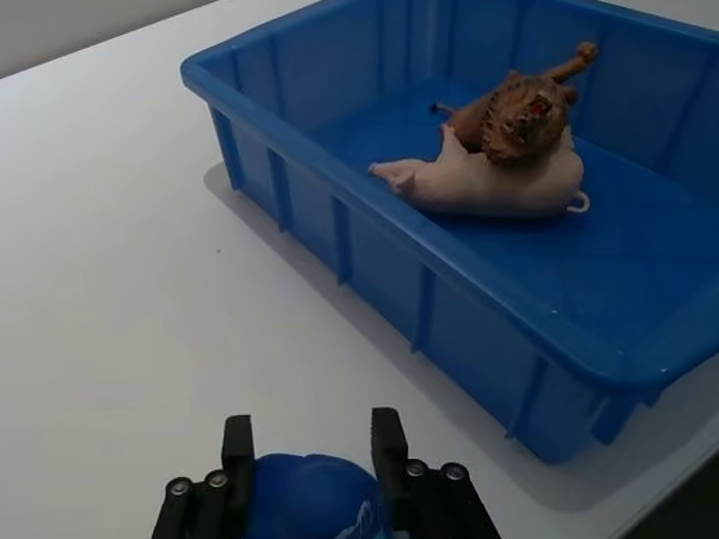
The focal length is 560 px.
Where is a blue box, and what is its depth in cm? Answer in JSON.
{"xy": [543, 325], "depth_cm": 13.9}
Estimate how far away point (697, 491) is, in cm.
18.3
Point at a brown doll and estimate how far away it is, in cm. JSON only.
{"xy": [515, 123], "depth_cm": 22.0}
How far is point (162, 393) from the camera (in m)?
0.221
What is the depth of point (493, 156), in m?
0.234
